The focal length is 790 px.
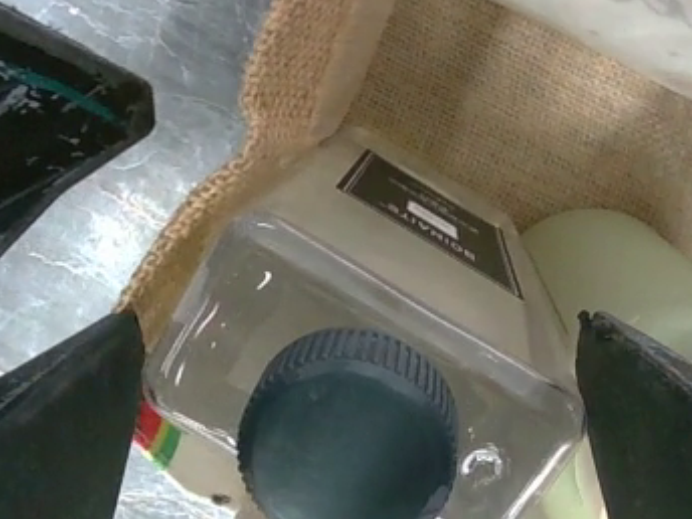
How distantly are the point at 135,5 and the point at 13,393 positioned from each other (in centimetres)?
21.5

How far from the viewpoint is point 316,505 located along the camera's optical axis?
4.74 inches

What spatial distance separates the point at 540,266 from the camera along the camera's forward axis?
240 millimetres

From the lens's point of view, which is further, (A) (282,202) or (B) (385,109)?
(B) (385,109)

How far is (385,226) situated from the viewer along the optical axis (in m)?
0.170

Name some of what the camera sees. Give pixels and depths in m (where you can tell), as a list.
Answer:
- clear dark-capped bottle (417, 272)
- pale green bottle (638, 298): 0.180 m

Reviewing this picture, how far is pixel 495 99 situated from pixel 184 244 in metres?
0.165

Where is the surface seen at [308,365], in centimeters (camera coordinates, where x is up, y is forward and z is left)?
(-1.6, 11.9, 0.6)

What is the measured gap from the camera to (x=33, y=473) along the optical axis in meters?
0.102

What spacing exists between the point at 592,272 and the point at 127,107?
4.99 inches

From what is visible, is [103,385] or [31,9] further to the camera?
[31,9]

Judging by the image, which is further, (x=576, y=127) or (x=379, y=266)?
(x=576, y=127)

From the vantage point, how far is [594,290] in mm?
197

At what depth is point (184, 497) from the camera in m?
0.336

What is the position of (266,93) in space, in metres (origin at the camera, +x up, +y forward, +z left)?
(0.030, 0.142, 0.014)

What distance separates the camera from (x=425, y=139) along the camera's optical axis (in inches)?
11.22

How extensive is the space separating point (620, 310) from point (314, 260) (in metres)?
0.080

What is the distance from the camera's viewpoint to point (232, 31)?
0.284 m
